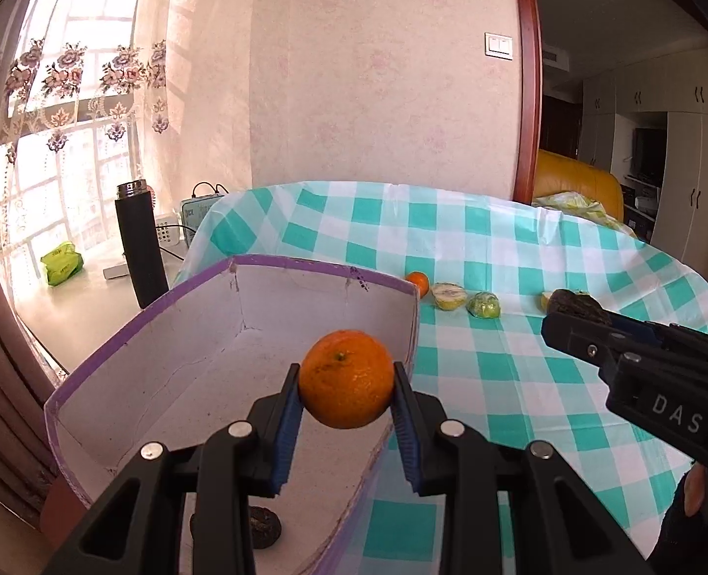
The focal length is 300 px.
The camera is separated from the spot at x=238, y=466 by 0.061 m.
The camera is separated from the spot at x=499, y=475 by 0.061 m.
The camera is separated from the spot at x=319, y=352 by 0.105 m.
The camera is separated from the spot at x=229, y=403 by 0.305 m.
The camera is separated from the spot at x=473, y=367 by 0.370 m.
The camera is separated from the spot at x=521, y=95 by 0.696 m.
